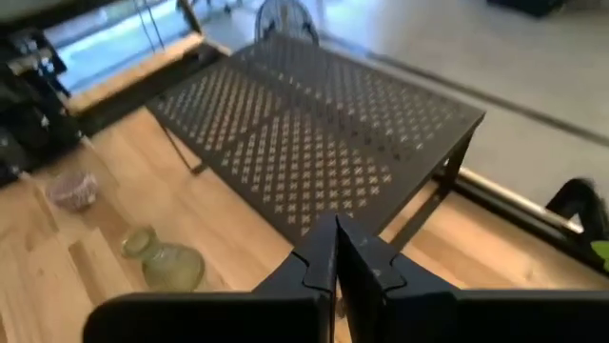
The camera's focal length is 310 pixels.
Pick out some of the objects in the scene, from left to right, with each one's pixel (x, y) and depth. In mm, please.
- pink patterned bowl: [70, 191], 444 mm
- green glass bottle: [166, 267], 342 mm
- black perforated metal rack: [302, 131], 307 mm

